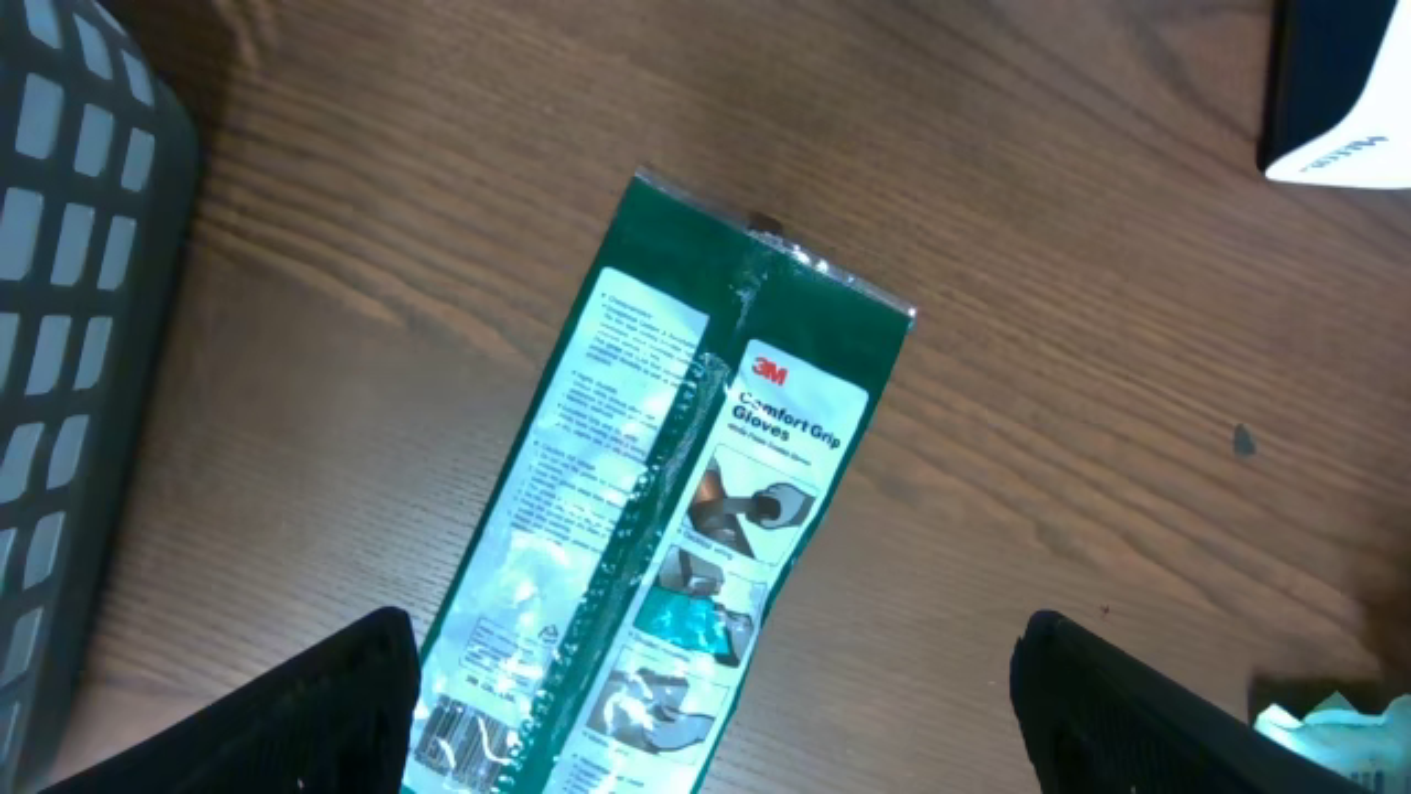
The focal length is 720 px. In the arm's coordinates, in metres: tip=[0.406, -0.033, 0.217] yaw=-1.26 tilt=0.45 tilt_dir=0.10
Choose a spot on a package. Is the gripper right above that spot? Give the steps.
Package: at (717, 373)
Where the gripper would land: (658, 467)
Error right in the picture ≈ 0.025 m
Error up in the picture ≈ 0.040 m
Picture right, in the arm's axes = (cos(yaw), sin(yaw)) = (cos(-1.26), sin(-1.26)) = (0.306, -0.952)
Picture up, in the arm's axes = (-sin(yaw), cos(yaw)) = (0.952, 0.306)
Move = error right * picture right + error up * picture up = 0.025 * (0.306, -0.952) + 0.040 * (0.952, 0.306) = (0.046, -0.012) m
New position = tip + move = (0.406, -0.033) + (0.046, -0.012) = (0.452, -0.045) m
Distance to move = sqrt(0.046^2 + (-0.012)^2) = 0.048 m
Lined up (within 0.02 m)? 0.048 >= 0.02, so no
